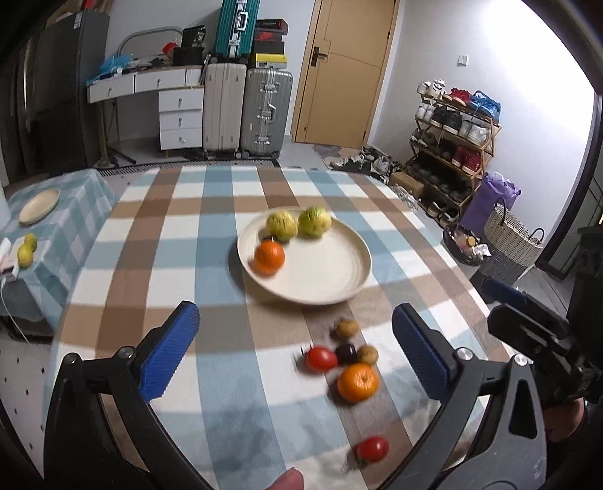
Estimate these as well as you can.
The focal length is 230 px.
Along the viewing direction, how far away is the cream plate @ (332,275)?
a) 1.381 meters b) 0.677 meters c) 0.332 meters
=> c)
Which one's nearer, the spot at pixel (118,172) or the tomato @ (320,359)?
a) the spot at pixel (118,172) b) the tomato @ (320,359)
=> b)
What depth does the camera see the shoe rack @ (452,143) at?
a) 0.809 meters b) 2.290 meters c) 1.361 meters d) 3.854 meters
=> c)
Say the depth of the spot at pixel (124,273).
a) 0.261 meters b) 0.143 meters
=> a)
